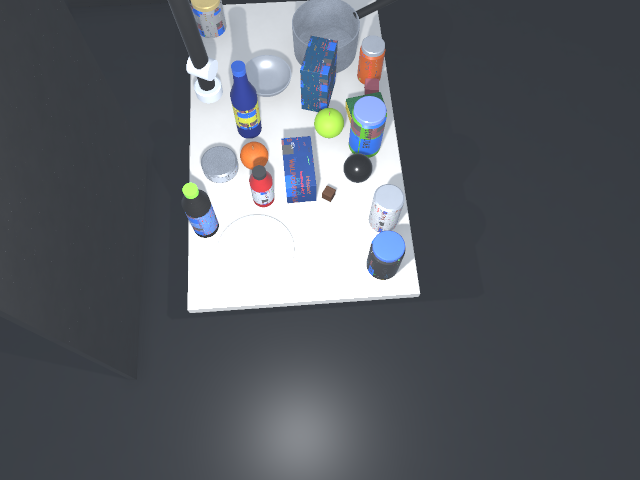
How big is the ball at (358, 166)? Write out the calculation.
True span ≈ 6.4 cm
Edges: (347, 178), (367, 158)
Span in the image = sqrt((367 - 347)^2 + (178 - 158)^2) = 28 px
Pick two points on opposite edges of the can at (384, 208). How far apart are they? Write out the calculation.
True span ≈ 6.1 cm
Edges: (372, 205), (400, 212)
Span in the image = sqrt((400 - 372)^2 + (212 - 205)^2) = 29 px
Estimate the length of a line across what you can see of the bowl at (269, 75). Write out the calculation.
True span ≈ 11.1 cm
Edges: (260, 56), (278, 93)
Span in the image = sqrt((278 - 260)^2 + (93 - 56)^2) = 41 px
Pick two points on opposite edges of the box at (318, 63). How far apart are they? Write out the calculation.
True span ≈ 17.5 cm
Edges: (315, 111), (320, 37)
Span in the image = sqrt((320 - 315)^2 + (111 - 37)^2) = 74 px
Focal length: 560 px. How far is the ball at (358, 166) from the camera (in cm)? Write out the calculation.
Distance from the camera = focal length * true span / span in the image = 560 * 6.4 / 28 = 128.0 cm
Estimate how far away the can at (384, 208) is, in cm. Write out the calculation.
Distance from the camera = focal length * true span / span in the image = 560 * 6.1 / 29 = 117.8 cm
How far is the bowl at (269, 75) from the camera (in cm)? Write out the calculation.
Distance from the camera = focal length * true span / span in the image = 560 * 11.1 / 41 = 151.6 cm
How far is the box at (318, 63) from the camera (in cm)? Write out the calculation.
Distance from the camera = focal length * true span / span in the image = 560 * 17.5 / 74 = 132.4 cm
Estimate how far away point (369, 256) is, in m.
1.182
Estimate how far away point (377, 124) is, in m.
1.229
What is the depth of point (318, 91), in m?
1.326
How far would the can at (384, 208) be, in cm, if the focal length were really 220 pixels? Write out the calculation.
Distance from the camera = focal length * true span / span in the image = 220 * 6.1 / 29 = 46.3 cm
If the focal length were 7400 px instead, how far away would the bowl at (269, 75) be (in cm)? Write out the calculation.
Distance from the camera = focal length * true span / span in the image = 7400 * 11.1 / 41 = 2003.4 cm
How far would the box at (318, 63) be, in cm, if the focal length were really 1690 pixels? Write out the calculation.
Distance from the camera = focal length * true span / span in the image = 1690 * 17.5 / 74 = 399.7 cm
